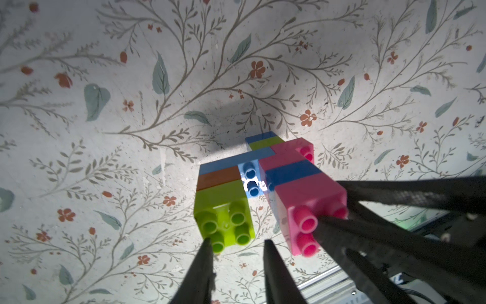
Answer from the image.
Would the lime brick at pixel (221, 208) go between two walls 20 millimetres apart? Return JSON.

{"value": false}

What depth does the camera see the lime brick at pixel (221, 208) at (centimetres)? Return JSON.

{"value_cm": 9.6}

